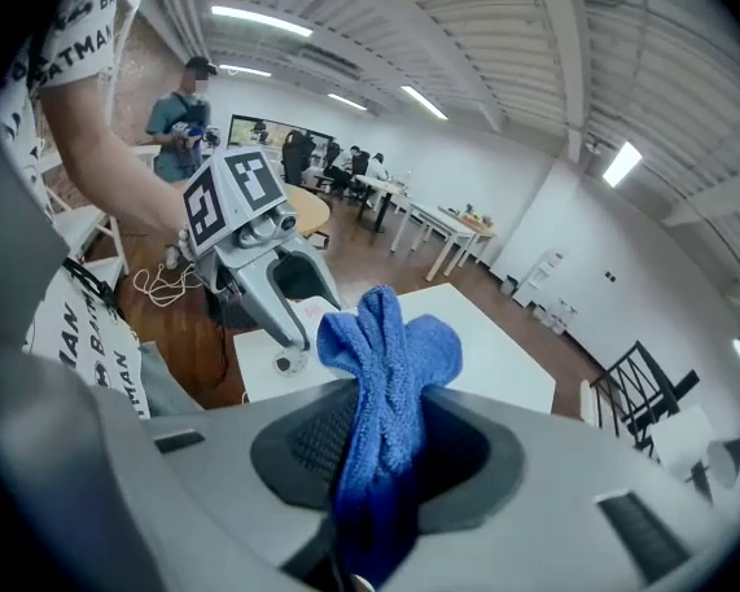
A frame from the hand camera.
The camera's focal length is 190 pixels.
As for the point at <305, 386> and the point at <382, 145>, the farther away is the point at <382, 145>.
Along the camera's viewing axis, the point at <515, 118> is 2.2 m out.
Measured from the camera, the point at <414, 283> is 2.4 m away.
